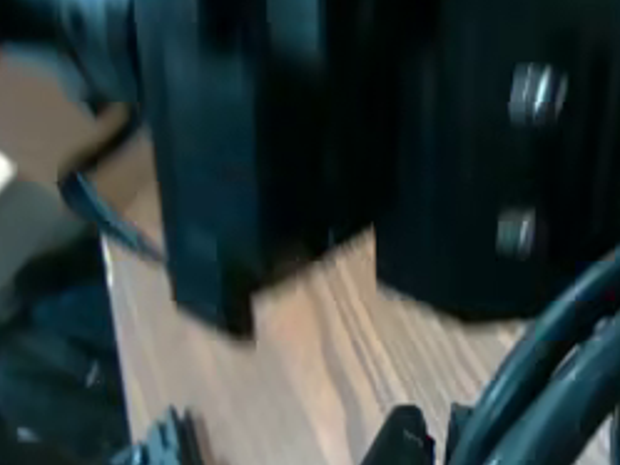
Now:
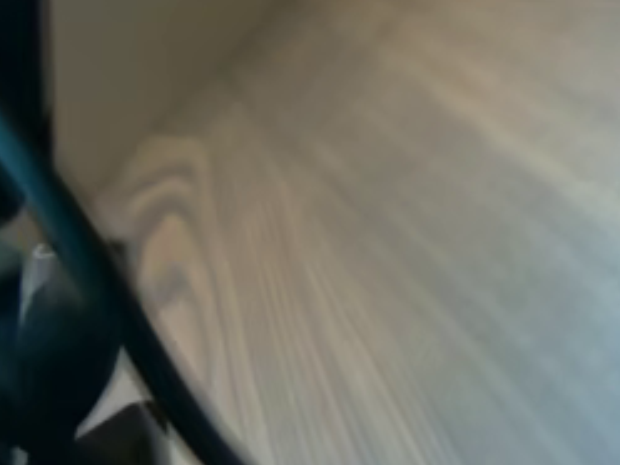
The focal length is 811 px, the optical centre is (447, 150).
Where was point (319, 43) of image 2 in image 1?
hidden
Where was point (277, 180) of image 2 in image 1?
hidden
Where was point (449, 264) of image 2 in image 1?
hidden
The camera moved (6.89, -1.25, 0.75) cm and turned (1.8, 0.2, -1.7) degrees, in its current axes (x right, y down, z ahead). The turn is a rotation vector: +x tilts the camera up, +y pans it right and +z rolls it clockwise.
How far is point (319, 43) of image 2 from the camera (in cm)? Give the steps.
Same point in image 1: hidden, so can't triangulate
Estimated depth ≈ 75.6 cm
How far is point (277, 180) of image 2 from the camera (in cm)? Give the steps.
Same point in image 1: hidden, so can't triangulate
Estimated depth ≈ 63.5 cm
